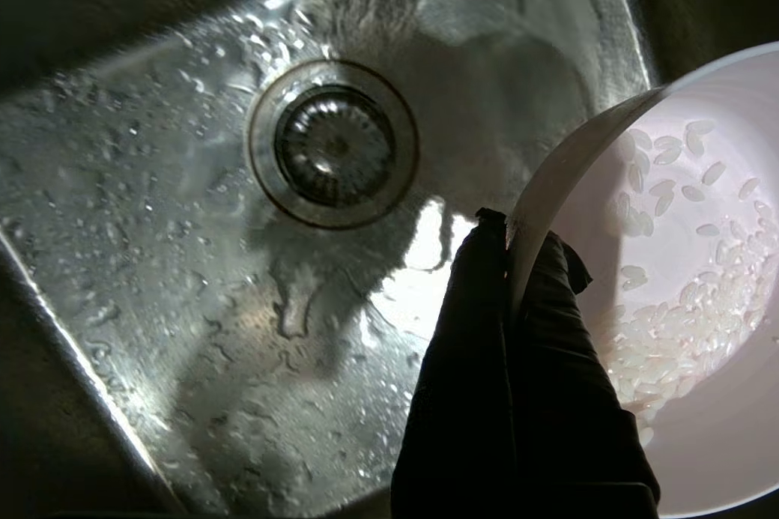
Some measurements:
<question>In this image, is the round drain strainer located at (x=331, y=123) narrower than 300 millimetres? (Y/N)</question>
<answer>Y</answer>
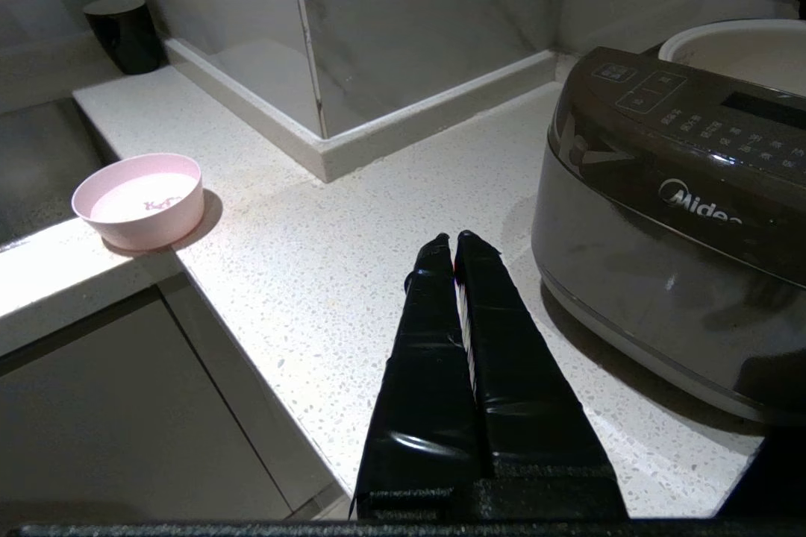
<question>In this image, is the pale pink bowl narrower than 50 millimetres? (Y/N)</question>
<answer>N</answer>
